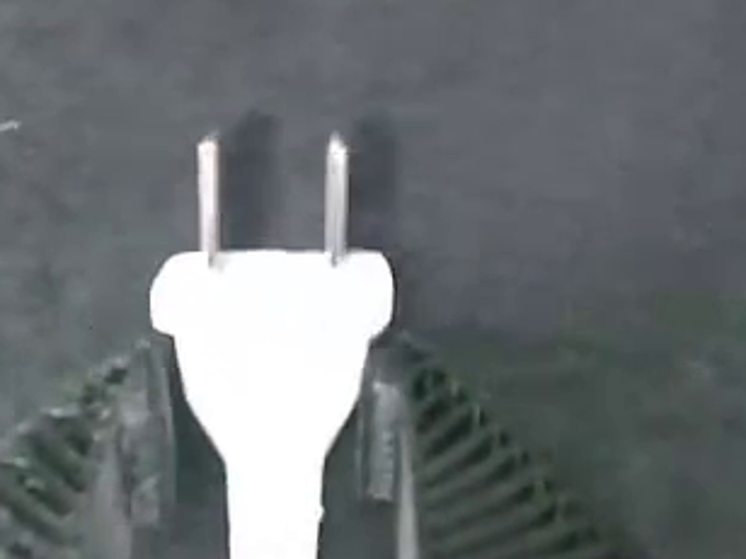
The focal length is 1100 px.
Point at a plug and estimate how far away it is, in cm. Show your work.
Position in the image: (267, 327)
Edge pixels: (153, 323), (360, 385)
Size in the image = sqrt((360 - 153)^2 + (385 - 323)^2) = 216 px
Real size: about 2.3 cm
Depth = focal length * real size / size in the image = 1100 * 2.3 / 216 = 11.7 cm
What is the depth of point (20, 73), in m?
0.11
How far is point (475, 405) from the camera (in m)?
0.11
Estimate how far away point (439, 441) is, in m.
0.11
